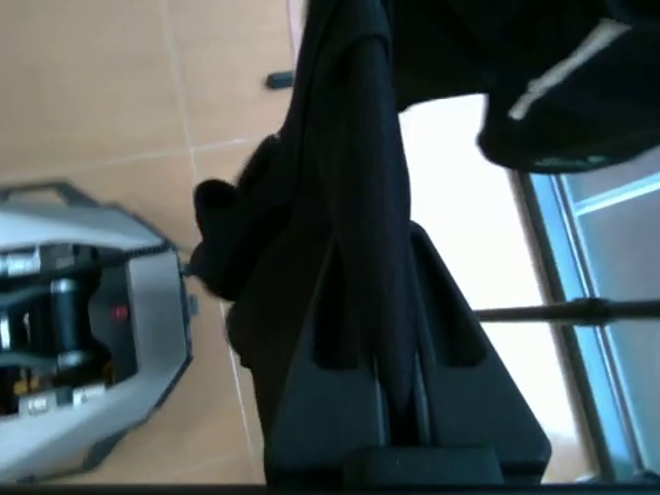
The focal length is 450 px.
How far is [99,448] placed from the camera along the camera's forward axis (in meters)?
0.90

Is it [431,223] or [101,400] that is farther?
[431,223]

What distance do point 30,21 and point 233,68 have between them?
0.53m

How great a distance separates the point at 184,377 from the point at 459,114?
1.04 m

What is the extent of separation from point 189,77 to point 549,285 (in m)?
1.16

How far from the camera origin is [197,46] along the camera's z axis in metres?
1.22

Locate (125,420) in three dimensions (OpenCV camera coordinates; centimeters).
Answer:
(-40.7, 34.3, 88.5)

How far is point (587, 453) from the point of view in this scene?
1209 millimetres

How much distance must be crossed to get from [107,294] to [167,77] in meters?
0.62

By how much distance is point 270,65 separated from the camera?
1248 millimetres

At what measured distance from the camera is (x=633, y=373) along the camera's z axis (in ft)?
4.14

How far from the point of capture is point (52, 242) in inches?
35.52

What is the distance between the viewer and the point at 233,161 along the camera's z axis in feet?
3.93

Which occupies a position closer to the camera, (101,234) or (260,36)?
(101,234)

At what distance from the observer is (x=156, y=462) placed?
1.08 meters

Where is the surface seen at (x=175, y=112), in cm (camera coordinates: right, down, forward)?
(-41.4, -36.0, 119.0)

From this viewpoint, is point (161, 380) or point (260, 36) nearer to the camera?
point (161, 380)

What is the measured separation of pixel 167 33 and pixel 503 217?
1.07m

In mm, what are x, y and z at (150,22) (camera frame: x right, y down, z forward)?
(-490, -613, 1214)

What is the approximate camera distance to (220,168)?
1.19 meters

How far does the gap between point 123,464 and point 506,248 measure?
3.739 feet
